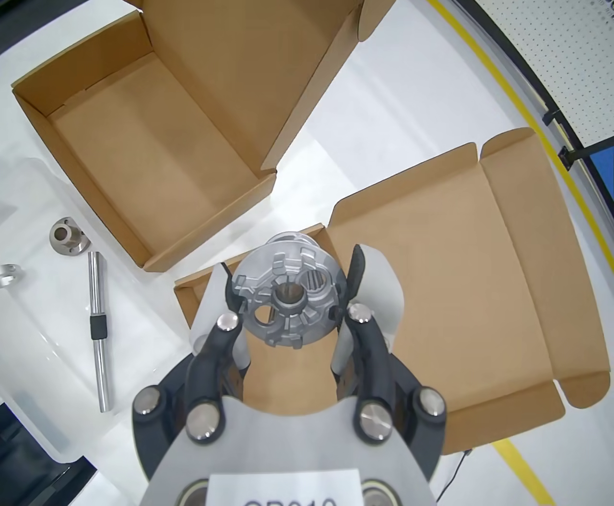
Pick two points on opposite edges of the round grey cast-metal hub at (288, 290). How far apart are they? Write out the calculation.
Physical size ≈ 5.4 cm
Edge pixels: (260, 247), (320, 338)
Size in the image = √((320 - 260)² + (338 - 247)²) = 109 px
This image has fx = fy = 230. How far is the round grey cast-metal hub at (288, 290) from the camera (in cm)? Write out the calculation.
Depth = focal length × physical size / size in the image = 230 × 5.4 / 109 = 11.4 cm
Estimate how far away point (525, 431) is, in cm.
23.2
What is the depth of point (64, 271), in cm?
30.6
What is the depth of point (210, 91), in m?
0.297
